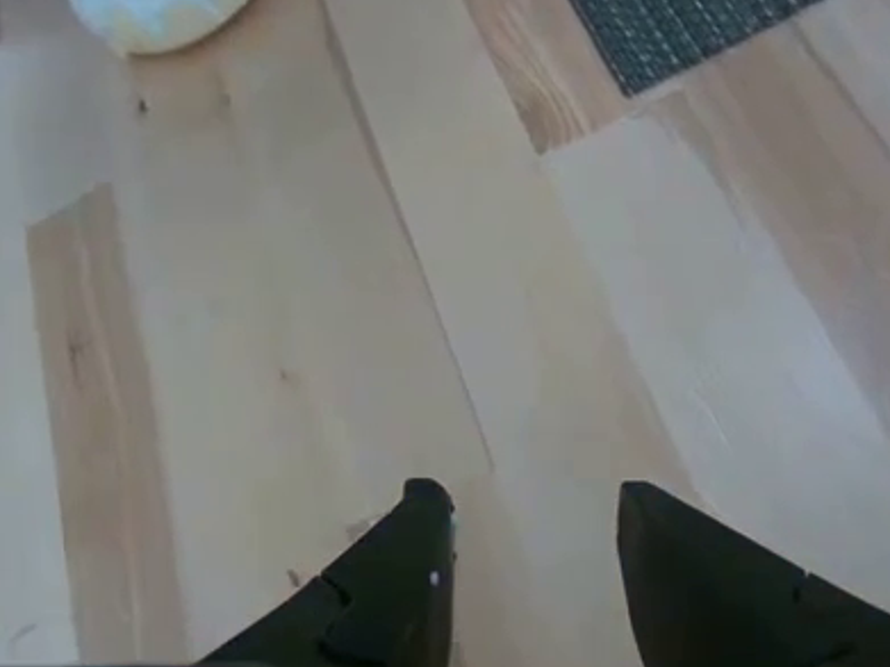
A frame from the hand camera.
* **the white donut at 153,10 offset from gripper (L/R):** 116 millimeters left
* **required vertical fingertip shift to the white donut at 153,10, wrist frame:** 86 millimeters up
* **forward distance from the fingertips along the gripper's pointing direction to the white donut at 153,10:** 178 millimeters
